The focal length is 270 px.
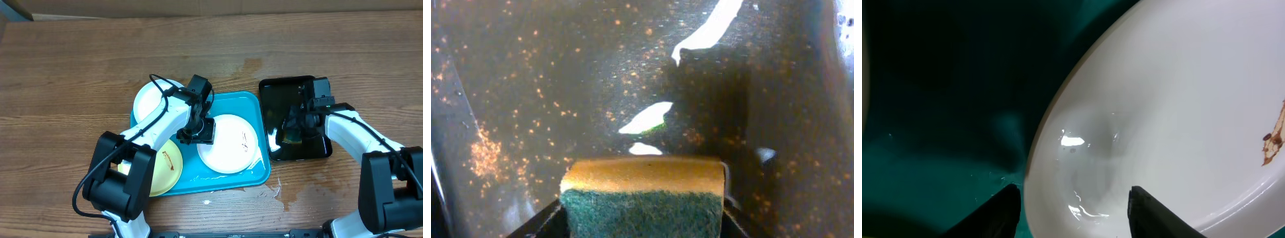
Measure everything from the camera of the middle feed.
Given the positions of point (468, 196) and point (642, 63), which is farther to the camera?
point (468, 196)

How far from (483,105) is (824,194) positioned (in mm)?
137

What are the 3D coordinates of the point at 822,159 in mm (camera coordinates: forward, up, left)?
(91, -14, -61)

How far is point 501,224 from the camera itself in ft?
0.39

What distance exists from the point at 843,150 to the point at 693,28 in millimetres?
65

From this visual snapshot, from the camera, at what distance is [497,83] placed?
0.362 ft

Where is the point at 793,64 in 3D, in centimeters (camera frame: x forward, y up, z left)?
(8.9, 1.8, -5.1)

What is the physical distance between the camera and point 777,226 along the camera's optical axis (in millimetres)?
97

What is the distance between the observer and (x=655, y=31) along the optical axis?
0.10m

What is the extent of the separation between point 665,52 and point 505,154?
0.262 ft

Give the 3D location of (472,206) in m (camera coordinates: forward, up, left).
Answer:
(0.119, -0.039, 0.077)

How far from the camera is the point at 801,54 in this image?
0.289 feet

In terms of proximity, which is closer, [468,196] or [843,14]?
[843,14]

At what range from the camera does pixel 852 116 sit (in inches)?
3.44

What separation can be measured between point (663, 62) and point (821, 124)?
58mm

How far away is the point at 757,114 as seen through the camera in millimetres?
93

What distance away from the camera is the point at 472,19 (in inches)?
4.27

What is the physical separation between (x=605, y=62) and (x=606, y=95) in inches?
0.48

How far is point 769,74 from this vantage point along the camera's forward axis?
91 mm
